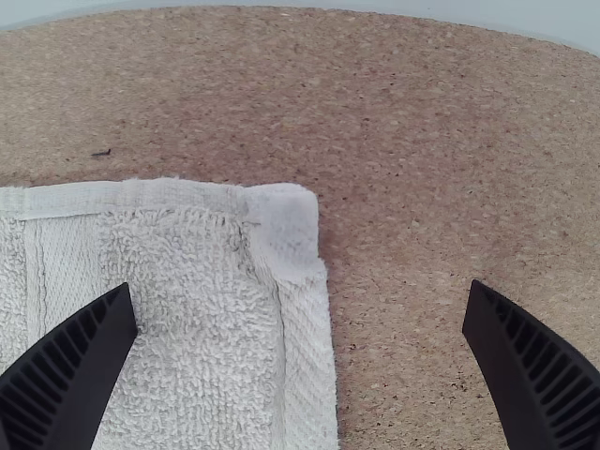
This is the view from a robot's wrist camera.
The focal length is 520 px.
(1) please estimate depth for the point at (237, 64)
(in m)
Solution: 0.132
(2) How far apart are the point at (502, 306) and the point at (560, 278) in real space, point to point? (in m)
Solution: 0.028
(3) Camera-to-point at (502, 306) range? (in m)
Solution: 0.110
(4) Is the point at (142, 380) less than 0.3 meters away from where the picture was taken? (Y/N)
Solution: Y
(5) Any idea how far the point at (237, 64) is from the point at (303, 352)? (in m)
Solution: 0.077
